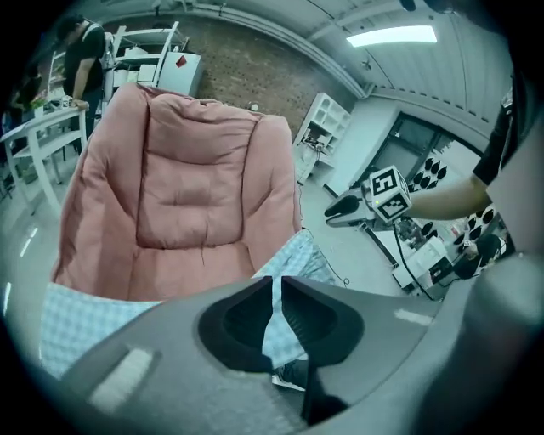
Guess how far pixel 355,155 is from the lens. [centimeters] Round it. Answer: 253 centimeters
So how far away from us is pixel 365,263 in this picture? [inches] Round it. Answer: 57 inches
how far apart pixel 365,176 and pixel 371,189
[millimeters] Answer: 3114 millimeters
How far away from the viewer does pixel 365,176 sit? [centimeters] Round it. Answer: 256 centimeters
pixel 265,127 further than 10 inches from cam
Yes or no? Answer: yes
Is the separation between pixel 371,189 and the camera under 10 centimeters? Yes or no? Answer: no
